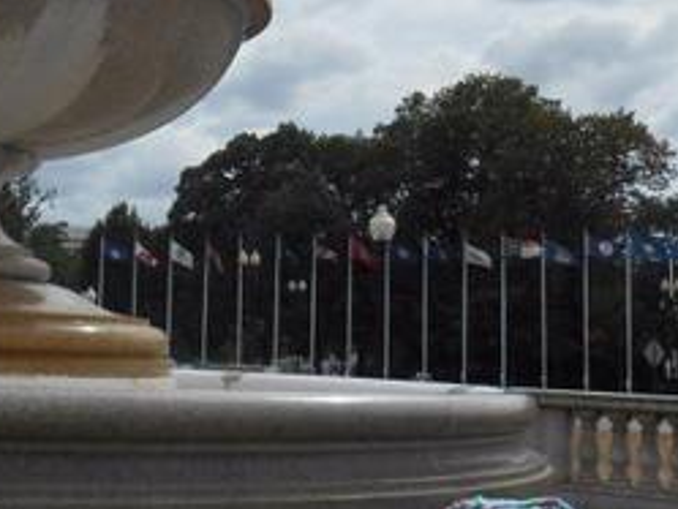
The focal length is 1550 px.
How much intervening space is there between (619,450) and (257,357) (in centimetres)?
6063

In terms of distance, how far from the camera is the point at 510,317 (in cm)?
6226

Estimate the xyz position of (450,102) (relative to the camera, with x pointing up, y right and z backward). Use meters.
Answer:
(6.51, 4.68, -66.83)

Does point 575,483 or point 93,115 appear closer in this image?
point 93,115

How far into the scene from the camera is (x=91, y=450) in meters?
5.20

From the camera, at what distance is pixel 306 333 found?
72.0 metres

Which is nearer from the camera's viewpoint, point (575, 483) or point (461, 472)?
point (461, 472)

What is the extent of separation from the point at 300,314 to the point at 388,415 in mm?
66468

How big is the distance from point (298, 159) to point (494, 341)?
1819cm

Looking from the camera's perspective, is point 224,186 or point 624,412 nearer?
point 624,412

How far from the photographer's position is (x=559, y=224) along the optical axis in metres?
62.9

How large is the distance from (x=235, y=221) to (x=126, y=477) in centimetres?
7153

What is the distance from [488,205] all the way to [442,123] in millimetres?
4823

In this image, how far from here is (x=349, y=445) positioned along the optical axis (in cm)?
584

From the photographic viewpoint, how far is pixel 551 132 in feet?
209

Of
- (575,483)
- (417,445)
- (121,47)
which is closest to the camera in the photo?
(417,445)

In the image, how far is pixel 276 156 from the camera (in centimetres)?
7763

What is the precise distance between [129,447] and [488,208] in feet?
191

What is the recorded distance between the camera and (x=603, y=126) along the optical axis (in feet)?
212

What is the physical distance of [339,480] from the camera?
5817mm

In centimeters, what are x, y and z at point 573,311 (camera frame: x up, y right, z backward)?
(-213, 884, -6144)

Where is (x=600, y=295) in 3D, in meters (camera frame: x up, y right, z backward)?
(-1.48, 9.77, -60.89)

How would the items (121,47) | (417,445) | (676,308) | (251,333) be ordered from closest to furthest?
(417,445), (121,47), (676,308), (251,333)
